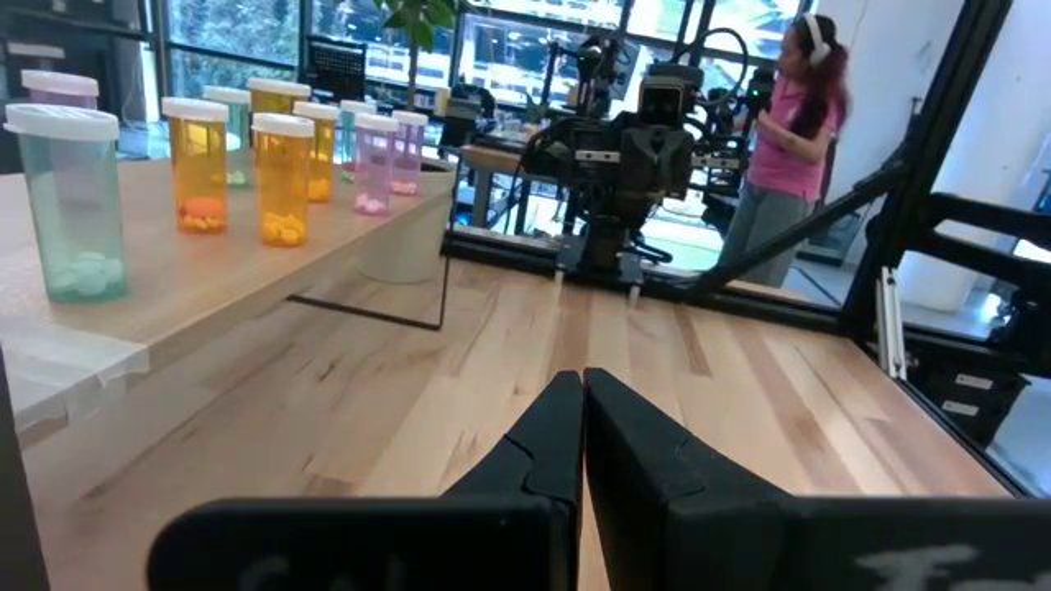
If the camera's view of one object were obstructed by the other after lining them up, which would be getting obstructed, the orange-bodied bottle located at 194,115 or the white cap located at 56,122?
The orange-bodied bottle.
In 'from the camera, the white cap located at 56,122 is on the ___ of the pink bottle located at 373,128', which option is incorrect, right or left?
Right.
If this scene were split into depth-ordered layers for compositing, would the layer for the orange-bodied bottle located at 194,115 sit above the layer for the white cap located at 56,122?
No.
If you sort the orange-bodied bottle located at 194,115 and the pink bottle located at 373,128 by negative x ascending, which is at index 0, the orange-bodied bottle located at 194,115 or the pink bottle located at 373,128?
The pink bottle.
